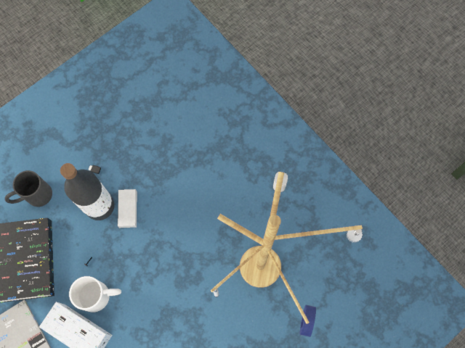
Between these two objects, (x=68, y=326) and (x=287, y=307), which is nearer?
(x=68, y=326)

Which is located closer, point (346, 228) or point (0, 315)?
point (346, 228)

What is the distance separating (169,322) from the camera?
55.34 inches

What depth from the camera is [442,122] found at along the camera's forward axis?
2387 millimetres

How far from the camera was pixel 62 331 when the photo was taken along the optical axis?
132.6 centimetres

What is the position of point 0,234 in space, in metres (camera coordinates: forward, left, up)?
(1.433, 0.563, -0.147)

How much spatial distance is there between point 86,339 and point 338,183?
714mm

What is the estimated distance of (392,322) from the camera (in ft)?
4.610

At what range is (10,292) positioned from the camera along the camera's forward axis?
4.569 ft

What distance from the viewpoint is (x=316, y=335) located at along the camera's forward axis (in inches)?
54.99

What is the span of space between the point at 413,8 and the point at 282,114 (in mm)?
1300

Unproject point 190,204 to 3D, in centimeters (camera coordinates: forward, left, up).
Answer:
(149.0, 10.5, -7.8)

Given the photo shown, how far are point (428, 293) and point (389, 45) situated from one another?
1365 millimetres

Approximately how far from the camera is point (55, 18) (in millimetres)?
2529

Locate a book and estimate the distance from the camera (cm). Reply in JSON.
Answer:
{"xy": [26, 259], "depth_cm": 141.5}

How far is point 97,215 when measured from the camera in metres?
1.431

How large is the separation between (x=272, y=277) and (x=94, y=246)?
446mm
